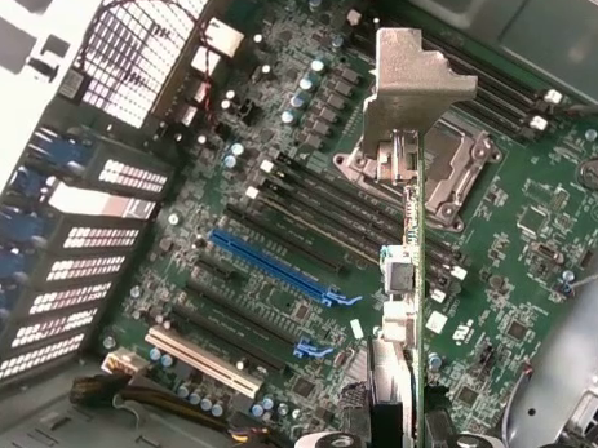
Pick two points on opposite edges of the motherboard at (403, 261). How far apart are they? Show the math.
Real size ~ 29.0 cm
Opposite edges: (185, 135), (542, 341)
Apparent size = sqrt((542 - 185)**2 + (341 - 135)**2) = 412 px
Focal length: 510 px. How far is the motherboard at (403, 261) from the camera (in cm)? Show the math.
Depth = focal length * real size / apparent size = 510 * 29.0 / 412 = 35.9 cm
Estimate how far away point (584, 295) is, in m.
0.378
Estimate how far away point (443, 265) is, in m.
0.356
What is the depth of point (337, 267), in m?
0.356
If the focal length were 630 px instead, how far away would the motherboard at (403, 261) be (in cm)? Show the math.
Depth = focal length * real size / apparent size = 630 * 29.0 / 412 = 44.3 cm
